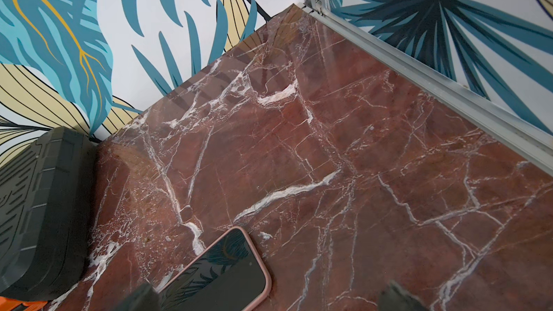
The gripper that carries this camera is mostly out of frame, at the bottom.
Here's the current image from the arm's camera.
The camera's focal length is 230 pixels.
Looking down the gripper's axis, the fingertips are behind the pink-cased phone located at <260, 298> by 0.075 meters.
